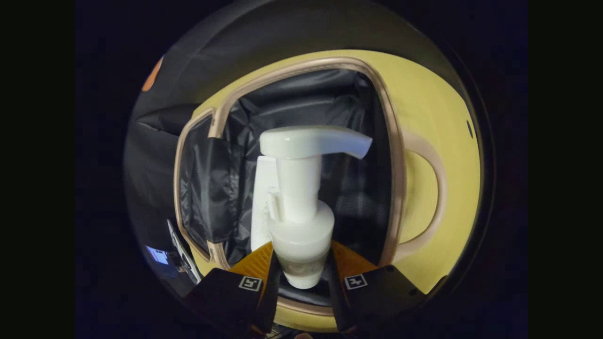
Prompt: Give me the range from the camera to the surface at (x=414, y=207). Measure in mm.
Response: It's about 195 mm away.

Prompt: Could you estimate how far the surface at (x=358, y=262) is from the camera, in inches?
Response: About 3.8 in from the camera.

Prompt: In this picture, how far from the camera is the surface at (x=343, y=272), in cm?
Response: Around 8.6 cm.

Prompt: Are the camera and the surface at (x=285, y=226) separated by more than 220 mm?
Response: No

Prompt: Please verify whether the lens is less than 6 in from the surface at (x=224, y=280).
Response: Yes

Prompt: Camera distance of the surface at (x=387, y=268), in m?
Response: Somewhere near 0.074 m.

